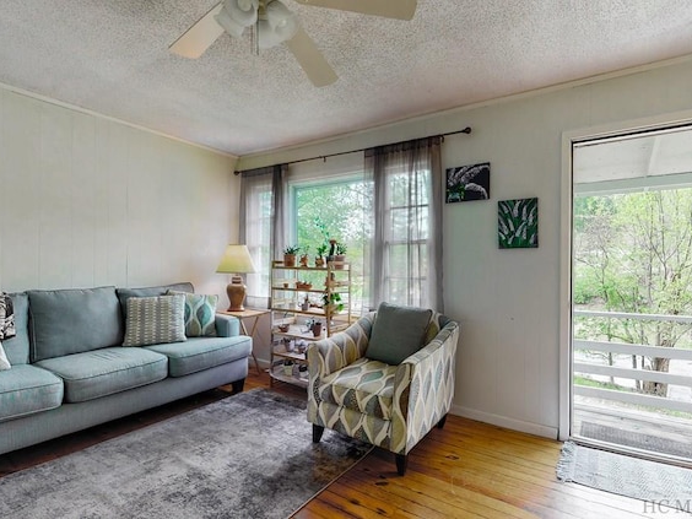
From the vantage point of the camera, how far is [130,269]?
351cm

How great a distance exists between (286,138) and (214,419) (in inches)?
105

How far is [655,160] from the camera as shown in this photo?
3.59 metres

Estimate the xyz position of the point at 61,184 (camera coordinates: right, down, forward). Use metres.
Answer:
(-2.32, -0.61, 3.04)

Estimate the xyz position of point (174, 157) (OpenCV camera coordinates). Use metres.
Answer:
(-1.77, -1.05, 3.90)

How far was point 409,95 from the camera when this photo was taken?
2.91 meters

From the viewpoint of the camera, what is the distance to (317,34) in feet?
6.94

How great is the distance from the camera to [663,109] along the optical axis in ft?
8.19

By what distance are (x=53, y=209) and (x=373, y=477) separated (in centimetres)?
309

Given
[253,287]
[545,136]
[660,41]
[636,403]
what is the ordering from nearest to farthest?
[660,41] < [545,136] < [636,403] < [253,287]

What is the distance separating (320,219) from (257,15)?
2585 millimetres

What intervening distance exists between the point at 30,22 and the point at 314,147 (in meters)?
2.42

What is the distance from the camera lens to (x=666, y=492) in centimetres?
215

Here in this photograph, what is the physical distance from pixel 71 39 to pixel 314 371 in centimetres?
244

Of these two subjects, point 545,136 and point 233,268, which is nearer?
point 545,136

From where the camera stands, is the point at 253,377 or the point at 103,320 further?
the point at 253,377

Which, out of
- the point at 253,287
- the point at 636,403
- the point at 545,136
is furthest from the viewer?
the point at 253,287

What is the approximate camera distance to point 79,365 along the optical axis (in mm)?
2493

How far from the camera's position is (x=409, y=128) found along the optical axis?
11.1 feet

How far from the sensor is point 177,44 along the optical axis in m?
1.72

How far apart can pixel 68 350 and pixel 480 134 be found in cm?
353

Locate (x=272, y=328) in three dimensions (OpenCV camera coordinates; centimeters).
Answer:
(-71, 66, 370)
